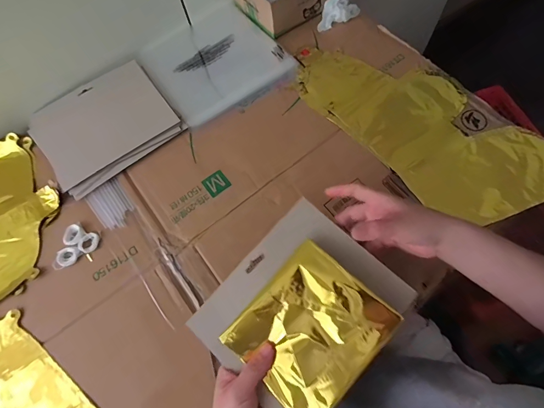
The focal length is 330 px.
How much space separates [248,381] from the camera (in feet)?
1.122

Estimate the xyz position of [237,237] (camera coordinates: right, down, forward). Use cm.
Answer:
(-4.6, 4.4, 46.0)

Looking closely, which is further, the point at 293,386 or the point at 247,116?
the point at 247,116

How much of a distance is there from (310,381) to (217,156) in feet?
1.052

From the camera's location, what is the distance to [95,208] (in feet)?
1.603

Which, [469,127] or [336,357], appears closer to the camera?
[336,357]

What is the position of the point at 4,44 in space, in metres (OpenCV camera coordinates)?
(-0.455, -0.272, 0.562)

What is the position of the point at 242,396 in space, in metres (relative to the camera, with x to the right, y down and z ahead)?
(-0.027, 0.182, 0.335)

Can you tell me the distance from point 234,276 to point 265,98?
11.80 inches

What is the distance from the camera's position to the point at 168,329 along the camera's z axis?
0.429m

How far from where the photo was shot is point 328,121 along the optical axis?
1.676ft

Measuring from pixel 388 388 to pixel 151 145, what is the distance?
18.08 inches

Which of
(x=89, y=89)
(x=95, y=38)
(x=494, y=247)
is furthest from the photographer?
(x=95, y=38)

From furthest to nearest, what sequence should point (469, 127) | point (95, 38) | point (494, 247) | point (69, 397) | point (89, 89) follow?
point (95, 38), point (89, 89), point (469, 127), point (69, 397), point (494, 247)

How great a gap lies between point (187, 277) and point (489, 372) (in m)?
0.637

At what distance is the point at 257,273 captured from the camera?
384 millimetres

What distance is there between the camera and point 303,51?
56.2 cm

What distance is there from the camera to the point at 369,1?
2.717 feet

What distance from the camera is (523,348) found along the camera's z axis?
649 mm

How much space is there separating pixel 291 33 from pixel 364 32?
132 mm

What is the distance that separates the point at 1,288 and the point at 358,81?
58.8 centimetres

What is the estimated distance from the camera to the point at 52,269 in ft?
1.516

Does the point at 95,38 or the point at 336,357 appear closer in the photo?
the point at 336,357
